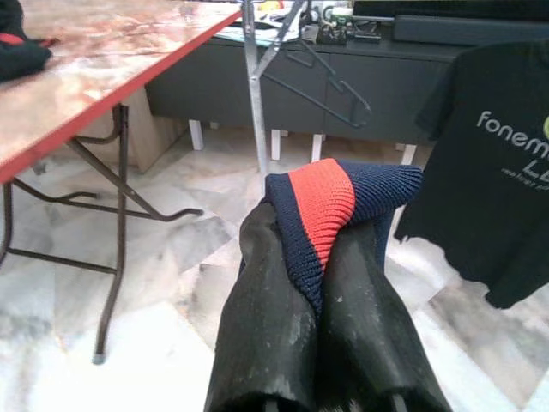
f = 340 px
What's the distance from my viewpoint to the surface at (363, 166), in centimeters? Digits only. 9
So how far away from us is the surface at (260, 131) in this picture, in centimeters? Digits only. 69
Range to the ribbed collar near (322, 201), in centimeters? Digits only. 8
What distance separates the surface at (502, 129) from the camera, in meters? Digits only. 0.71
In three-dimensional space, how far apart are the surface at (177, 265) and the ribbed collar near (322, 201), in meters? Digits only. 1.11
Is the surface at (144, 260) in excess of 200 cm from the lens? No
